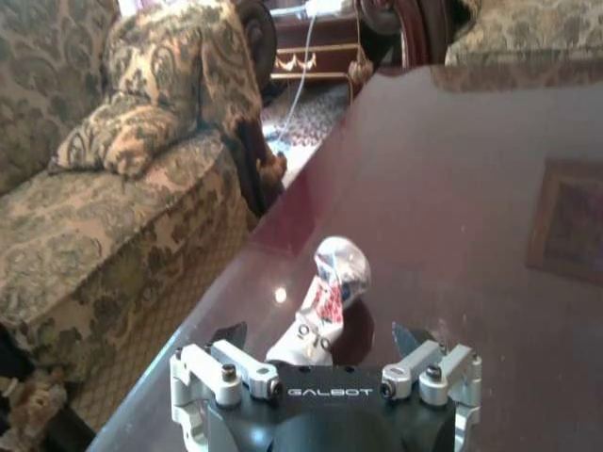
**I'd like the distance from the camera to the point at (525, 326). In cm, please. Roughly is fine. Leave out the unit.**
26

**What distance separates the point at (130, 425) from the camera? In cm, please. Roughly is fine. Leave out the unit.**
28

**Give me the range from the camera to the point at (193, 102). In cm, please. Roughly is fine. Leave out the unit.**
87

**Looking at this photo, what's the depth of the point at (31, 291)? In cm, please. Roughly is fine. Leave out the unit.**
57

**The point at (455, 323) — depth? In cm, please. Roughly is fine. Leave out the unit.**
28

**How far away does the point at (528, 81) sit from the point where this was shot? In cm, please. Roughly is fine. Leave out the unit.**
55

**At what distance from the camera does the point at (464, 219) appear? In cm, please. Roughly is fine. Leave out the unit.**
36

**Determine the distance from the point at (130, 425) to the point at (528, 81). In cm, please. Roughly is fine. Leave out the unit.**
72

